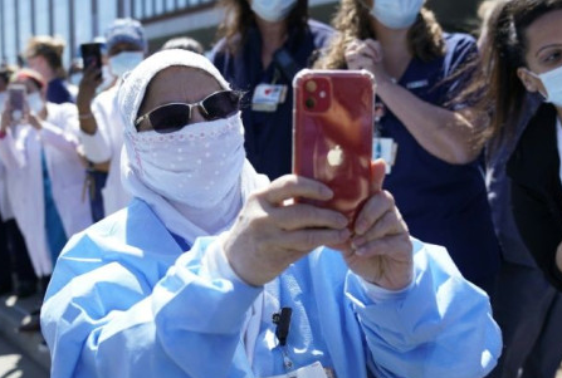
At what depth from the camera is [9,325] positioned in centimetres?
606

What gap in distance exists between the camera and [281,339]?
5.12ft

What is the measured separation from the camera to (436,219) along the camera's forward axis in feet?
8.90

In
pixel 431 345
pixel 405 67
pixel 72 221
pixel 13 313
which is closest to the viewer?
pixel 431 345

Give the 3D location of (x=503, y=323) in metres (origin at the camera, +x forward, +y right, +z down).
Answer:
(3.33, 0.99, 0.60)

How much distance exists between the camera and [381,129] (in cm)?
282

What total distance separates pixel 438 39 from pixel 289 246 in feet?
6.65

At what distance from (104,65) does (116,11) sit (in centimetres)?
4182

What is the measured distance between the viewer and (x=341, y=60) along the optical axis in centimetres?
290

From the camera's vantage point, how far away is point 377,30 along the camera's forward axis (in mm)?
2975

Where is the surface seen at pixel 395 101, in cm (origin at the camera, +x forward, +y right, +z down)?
(265, 41, -31)

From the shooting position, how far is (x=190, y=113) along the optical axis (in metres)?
1.57

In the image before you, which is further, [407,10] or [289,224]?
[407,10]

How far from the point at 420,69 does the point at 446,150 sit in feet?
1.25

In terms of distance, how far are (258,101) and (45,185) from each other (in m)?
3.14

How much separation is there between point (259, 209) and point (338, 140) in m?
0.16

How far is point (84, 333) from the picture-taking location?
1.33 meters

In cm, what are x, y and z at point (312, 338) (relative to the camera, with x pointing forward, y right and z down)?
(159, 7, 32)

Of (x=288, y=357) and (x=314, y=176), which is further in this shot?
(x=288, y=357)

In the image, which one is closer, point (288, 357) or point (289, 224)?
point (289, 224)

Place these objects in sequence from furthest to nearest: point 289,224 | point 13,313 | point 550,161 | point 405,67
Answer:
1. point 13,313
2. point 405,67
3. point 550,161
4. point 289,224

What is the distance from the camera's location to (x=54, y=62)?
6.15 meters

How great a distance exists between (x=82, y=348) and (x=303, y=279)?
528mm
